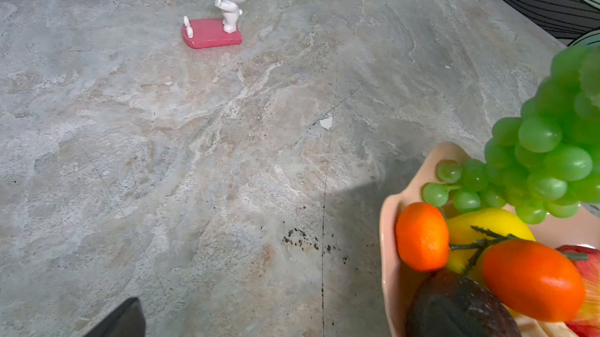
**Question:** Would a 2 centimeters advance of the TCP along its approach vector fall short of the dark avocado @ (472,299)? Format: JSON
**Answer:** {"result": true}

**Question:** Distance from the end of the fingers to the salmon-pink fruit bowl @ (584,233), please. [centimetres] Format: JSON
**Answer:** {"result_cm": 29.9}

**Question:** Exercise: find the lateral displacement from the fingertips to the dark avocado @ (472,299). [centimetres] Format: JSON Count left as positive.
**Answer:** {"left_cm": -10.2}

